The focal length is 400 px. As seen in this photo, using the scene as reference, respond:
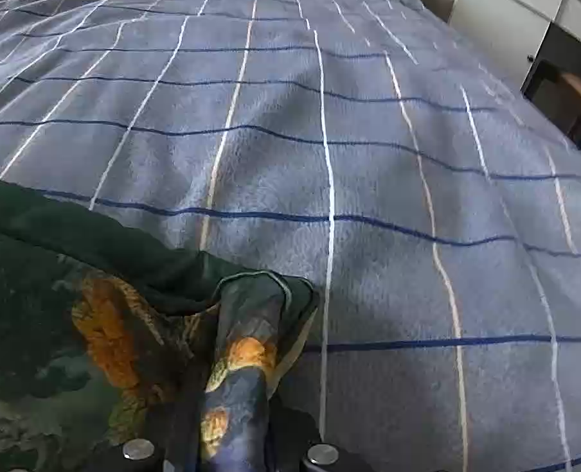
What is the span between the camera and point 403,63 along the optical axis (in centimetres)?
31.3

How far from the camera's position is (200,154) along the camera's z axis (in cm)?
17.2

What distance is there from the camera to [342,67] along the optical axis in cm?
27.2

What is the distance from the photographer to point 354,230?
0.517ft

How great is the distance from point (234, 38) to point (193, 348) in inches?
10.40

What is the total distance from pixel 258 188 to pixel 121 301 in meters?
0.081

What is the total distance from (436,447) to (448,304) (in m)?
0.057

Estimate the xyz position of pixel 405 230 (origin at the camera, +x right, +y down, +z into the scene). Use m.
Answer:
(0.050, -0.003, 0.166)

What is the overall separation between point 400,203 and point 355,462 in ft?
0.417

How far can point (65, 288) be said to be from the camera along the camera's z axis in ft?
0.304

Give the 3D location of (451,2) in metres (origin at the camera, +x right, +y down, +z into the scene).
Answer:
(0.576, -0.794, 1.101)

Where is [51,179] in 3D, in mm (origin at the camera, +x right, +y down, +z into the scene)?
(-101, -27, 147)

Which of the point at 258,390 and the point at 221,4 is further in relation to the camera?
the point at 221,4

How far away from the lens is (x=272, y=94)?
0.723 ft

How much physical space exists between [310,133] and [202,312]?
12.0cm

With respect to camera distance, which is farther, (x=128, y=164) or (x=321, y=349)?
(x=128, y=164)

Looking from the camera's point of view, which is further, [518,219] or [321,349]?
[518,219]

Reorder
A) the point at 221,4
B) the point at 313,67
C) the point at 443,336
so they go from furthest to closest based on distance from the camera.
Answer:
the point at 221,4, the point at 313,67, the point at 443,336

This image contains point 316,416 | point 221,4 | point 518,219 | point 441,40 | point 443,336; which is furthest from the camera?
point 441,40

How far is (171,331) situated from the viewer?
102 millimetres

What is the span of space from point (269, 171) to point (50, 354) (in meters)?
0.117

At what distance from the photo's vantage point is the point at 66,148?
163mm

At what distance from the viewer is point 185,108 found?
0.652 ft
